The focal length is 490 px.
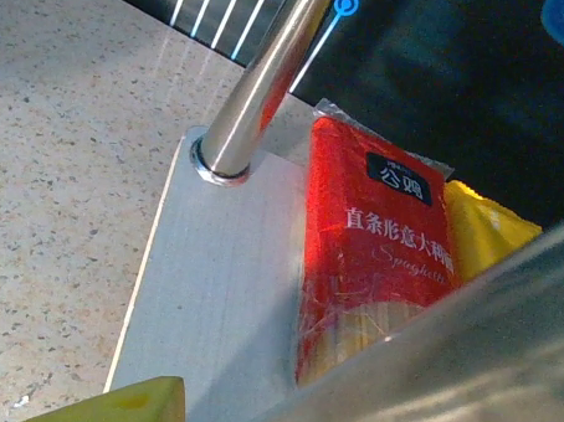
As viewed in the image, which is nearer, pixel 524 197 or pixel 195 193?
pixel 195 193

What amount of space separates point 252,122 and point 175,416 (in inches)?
5.59

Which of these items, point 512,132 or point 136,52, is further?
point 512,132

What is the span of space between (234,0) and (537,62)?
0.229m

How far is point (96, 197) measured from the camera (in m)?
0.266

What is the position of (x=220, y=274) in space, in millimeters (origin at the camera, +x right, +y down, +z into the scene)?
(-25, 26, 198)

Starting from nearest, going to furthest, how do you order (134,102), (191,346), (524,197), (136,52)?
(191,346) → (134,102) → (136,52) → (524,197)

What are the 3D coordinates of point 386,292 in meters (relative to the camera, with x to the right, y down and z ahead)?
(0.042, 0.033, 0.194)

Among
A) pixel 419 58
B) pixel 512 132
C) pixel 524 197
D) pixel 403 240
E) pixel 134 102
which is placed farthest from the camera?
pixel 524 197

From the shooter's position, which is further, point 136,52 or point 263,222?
point 136,52

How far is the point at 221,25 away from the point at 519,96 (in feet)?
0.784

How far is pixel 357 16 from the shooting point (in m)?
0.362

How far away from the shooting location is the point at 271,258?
215 mm

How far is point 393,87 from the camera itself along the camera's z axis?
0.396 meters

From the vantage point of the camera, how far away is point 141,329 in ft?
0.556

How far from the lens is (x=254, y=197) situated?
0.759 ft

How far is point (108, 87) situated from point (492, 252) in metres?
0.255

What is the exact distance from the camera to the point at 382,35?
0.369m

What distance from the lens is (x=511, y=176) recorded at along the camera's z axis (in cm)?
43.5

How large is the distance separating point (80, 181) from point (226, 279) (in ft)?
0.402

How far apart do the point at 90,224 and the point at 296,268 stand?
117 millimetres

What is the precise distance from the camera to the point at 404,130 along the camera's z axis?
422 millimetres

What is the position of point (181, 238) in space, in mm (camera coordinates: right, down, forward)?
(-42, 12, 200)
